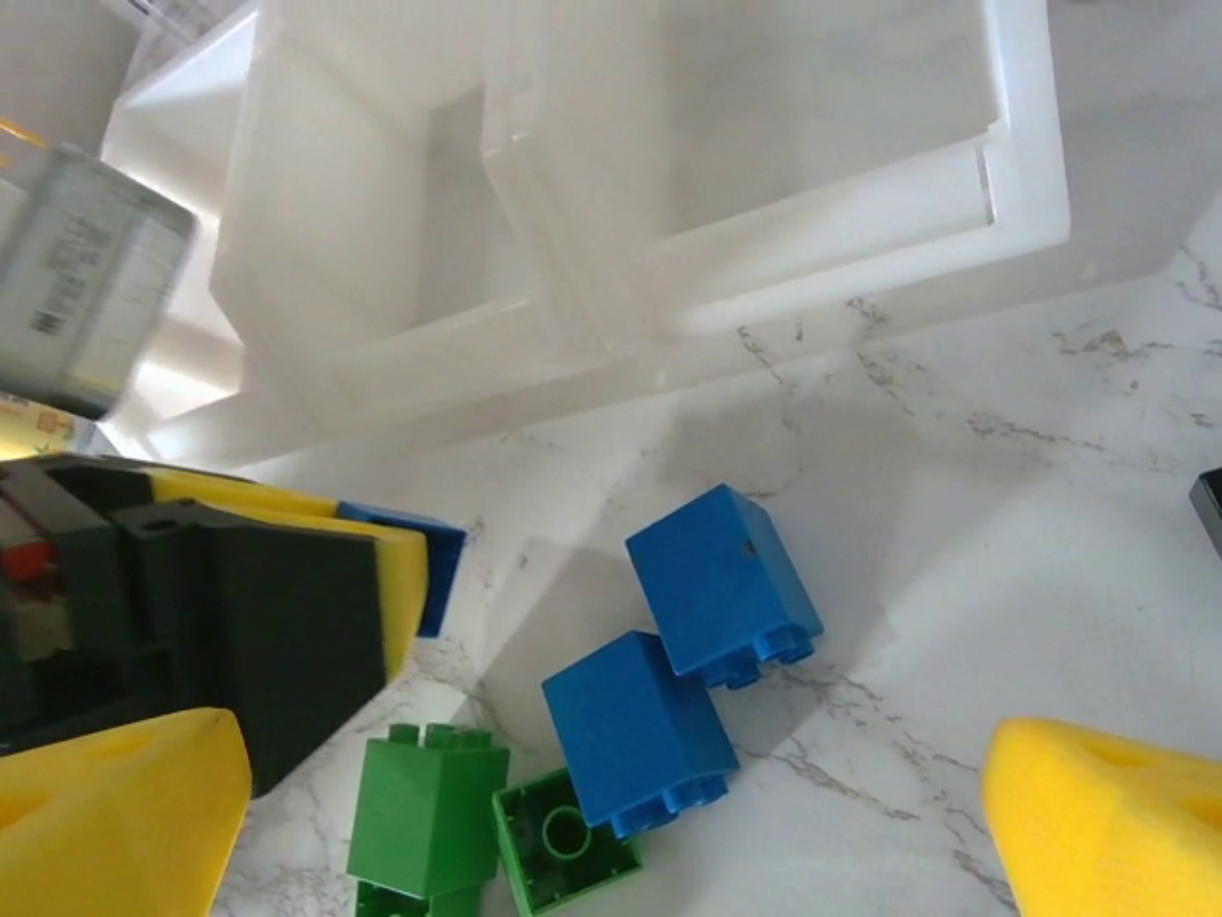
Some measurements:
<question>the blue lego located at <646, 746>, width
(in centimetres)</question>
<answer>It measures about 4.1 cm.</answer>
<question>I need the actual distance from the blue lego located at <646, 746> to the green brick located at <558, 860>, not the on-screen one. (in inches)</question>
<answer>It comes to 1.8 in.</answer>
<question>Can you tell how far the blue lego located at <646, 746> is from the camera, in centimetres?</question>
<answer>18.2 cm from the camera.</answer>
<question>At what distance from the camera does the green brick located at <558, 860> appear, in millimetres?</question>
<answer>It's roughly 196 mm from the lens.</answer>
